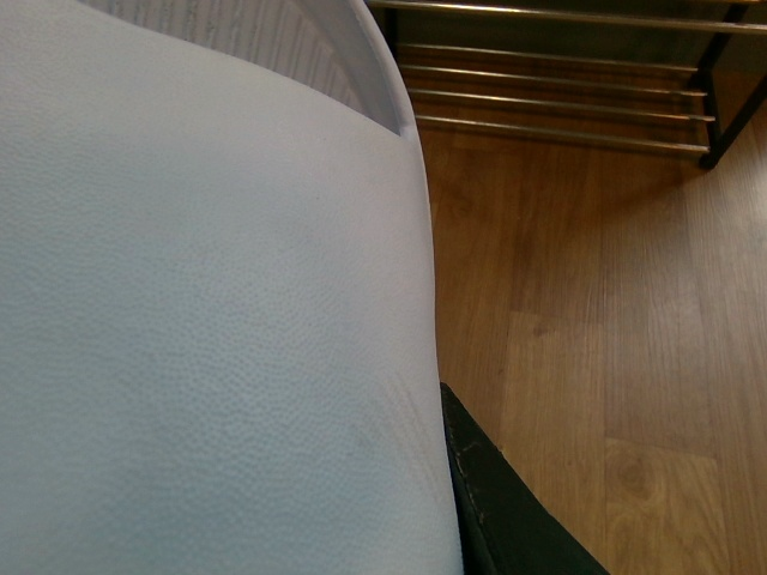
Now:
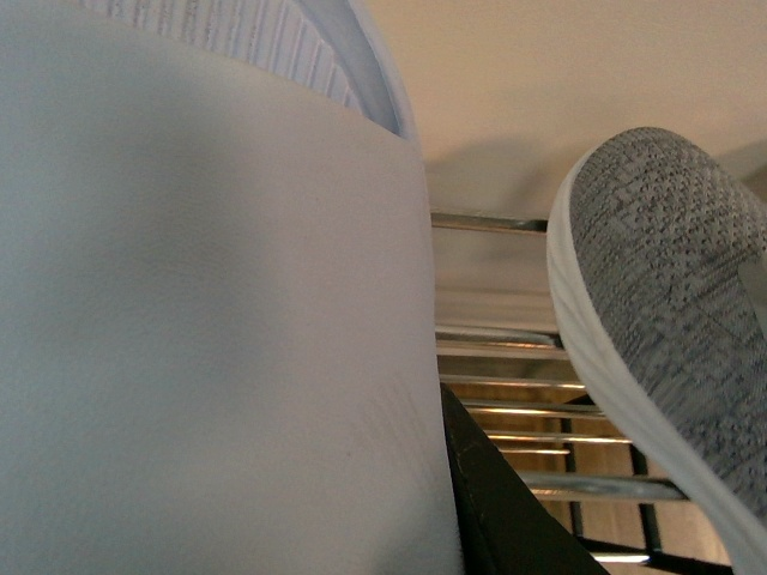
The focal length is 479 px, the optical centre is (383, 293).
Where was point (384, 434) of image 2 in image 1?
moved
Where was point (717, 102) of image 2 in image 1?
out of view
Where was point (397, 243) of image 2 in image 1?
moved
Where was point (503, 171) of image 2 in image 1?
out of view
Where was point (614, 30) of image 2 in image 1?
out of view
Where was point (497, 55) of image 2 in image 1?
out of view
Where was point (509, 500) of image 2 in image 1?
on the gripper
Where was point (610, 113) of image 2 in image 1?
out of view
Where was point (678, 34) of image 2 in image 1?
out of view
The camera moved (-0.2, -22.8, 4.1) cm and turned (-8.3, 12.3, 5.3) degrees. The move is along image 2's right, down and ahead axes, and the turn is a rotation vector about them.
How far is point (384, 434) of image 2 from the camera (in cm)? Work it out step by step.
In image 1: it moved, so can't triangulate
Depth by eye ≈ 6.7 cm
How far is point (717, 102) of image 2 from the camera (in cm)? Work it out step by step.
In image 1: out of view, so can't triangulate
Depth by eye ≈ 22.1 cm
